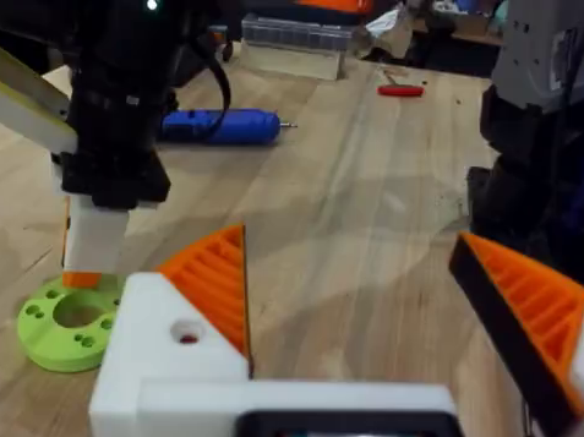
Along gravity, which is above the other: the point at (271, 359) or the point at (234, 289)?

The point at (234, 289) is higher.

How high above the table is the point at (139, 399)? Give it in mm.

Its height is 205mm.

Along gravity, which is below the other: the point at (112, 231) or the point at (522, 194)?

The point at (522, 194) is lower.

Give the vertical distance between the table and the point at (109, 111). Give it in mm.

Its height is 170mm.

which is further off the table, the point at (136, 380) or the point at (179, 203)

It's the point at (136, 380).

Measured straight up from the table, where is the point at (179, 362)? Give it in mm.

Its height is 204mm.

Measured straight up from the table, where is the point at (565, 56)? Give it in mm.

Its height is 189mm.

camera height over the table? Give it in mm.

It's 287mm up.

